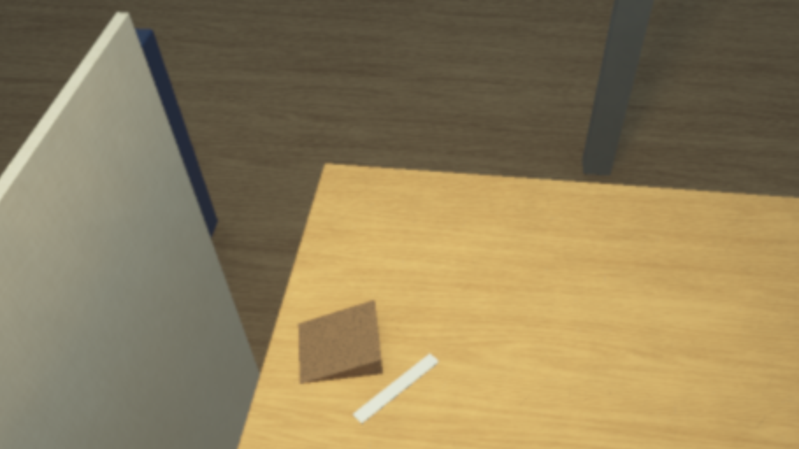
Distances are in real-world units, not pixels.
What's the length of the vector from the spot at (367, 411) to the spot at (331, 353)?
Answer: 4 inches
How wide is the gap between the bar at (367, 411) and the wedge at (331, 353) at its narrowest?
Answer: 1 inch
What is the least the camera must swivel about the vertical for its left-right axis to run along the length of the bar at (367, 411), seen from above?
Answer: 41 degrees
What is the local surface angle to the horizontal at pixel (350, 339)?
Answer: 18 degrees
